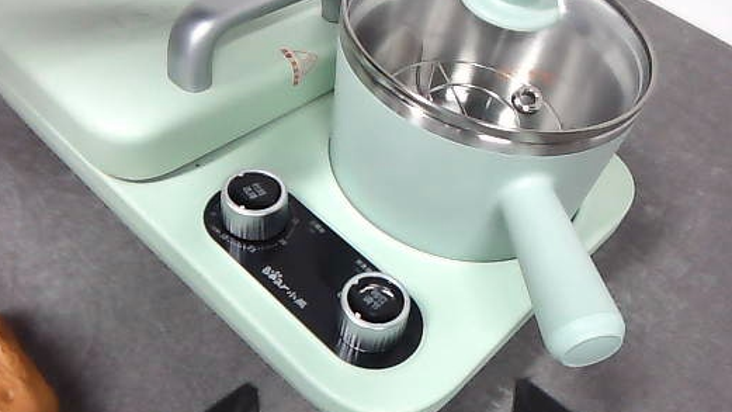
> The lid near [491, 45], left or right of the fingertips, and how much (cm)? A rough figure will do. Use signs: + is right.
5
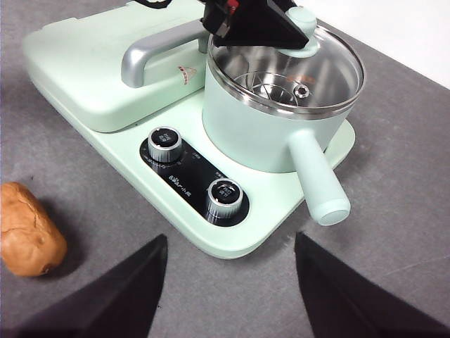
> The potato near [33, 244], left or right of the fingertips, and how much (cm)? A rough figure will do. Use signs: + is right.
-17
